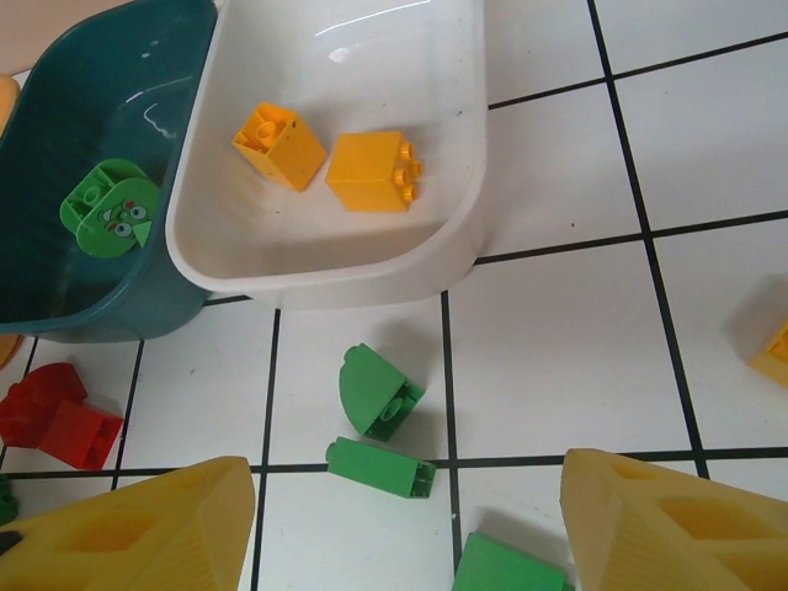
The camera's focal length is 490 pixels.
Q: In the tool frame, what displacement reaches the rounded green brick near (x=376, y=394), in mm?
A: 10 mm to the left; 59 mm down; 104 mm forward
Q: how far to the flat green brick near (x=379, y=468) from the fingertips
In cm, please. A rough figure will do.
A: 11 cm
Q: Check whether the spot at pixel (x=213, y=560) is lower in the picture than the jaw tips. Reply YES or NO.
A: YES
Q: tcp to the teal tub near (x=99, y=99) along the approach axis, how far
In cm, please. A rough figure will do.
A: 35 cm
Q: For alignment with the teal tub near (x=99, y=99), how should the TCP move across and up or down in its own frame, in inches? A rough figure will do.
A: 9 in to the left; 2 in up
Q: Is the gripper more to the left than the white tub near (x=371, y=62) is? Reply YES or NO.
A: NO
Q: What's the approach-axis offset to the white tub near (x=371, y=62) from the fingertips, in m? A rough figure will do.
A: 0.30 m
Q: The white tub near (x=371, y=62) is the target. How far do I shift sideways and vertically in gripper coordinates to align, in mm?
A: 18 mm to the left; 71 mm up
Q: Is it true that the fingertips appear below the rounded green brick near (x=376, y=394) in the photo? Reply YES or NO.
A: YES
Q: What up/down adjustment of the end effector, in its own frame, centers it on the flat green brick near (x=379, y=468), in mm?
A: 79 mm down
